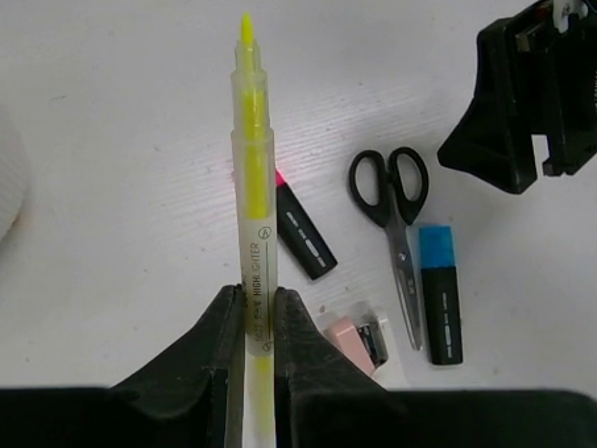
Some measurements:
Q1. Is the spot at <218, 393> nearer the camera than the spot at <450, 52>, or is it the reverse?
A1. the spot at <218, 393>

Q2. Quick one: depth of the spot at <450, 302>?
A2. 15.2 in

Q3. How much distance separates the camera from the spot at <430, 327>?
A3. 15.2 in

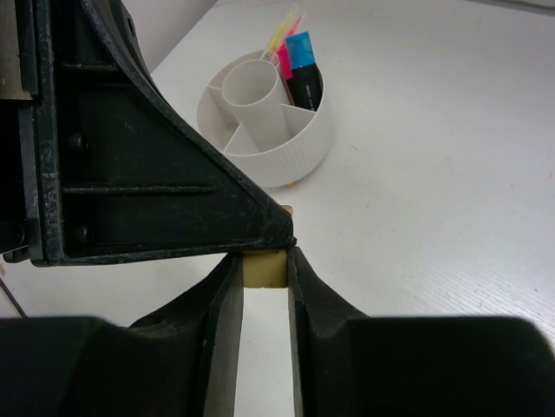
Q4. Is the spot at <65, 186> nearer the camera than the spot at <463, 274>, or is it the reverse?
A4. the spot at <65, 186>

Q5. Quick one: depth of the spot at <438, 273>?
A5. 13.3 in

Q6. How much distance separates the camera from the spot at <338, 105>?
A6. 17.9 in

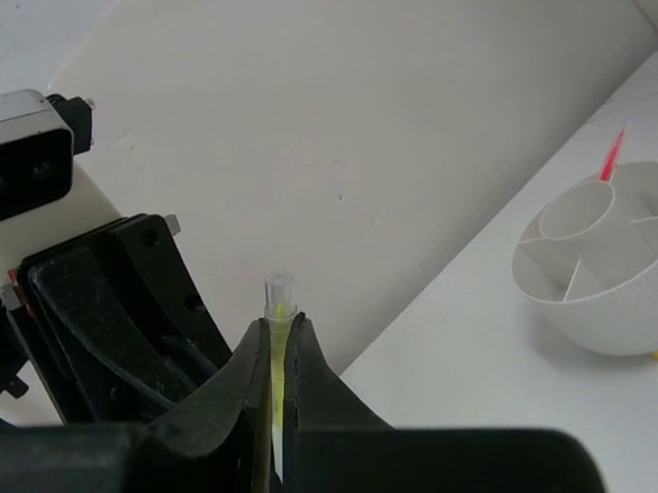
Q7. Is the spot at <652, 136> nearer the camera than the spot at <323, 259>, or is it the reverse?
A7. the spot at <652, 136>

Q8. Quick one: depth of the spot at <448, 92>?
A8. 28.3 in

Q9. How much distance separates the camera from the spot at <565, 370>?
A9. 18.5 in

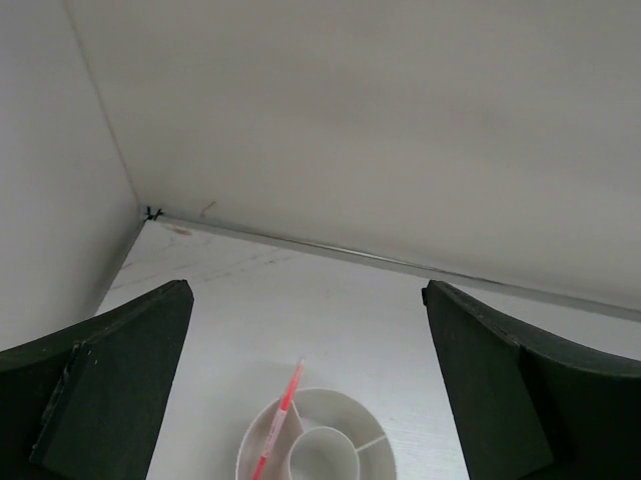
Q10. Is the spot at <486, 436> nearer the camera than the spot at <297, 373>, or is it the reverse?
A10. the spot at <486, 436>

Q11. Quick one: depth of the spot at <78, 135>?
A11. 18.0 in

Q12. How much distance separates the camera from the spot at <98, 433>?
A12. 3.5 in

